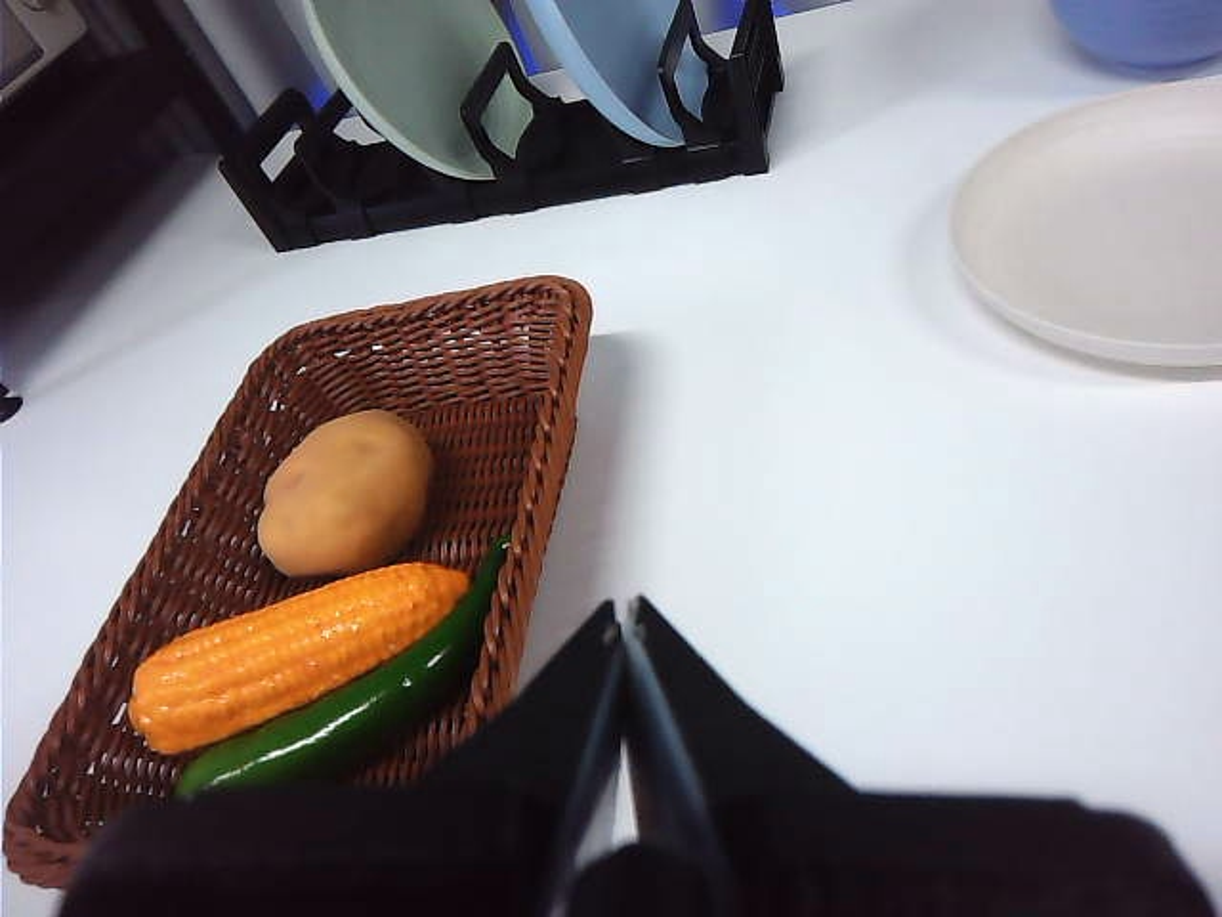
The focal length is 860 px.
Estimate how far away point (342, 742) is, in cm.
32.0
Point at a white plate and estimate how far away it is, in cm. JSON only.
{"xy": [1089, 220], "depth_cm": 43.0}
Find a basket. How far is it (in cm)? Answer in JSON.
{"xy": [478, 363], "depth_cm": 46.2}
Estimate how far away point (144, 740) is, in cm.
35.1
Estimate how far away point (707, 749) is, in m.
0.09
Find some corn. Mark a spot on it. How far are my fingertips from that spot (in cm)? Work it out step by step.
Where the fingertips would meet: at (633, 662), depth: about 12.3 cm
Corn: at (260, 663), depth: about 33.3 cm
Forward = object depth - fingertip depth = 33.3 - 12.3 = 21.0 cm
Right of the fingertips: about -14.2 cm
Down from the fingertips: about 5.0 cm
Distance = sqrt(forward^2 + right^2 + down^2) = sqrt(21.0^2 + (-14.2)^2 + 5.0^2) = 25.8 cm
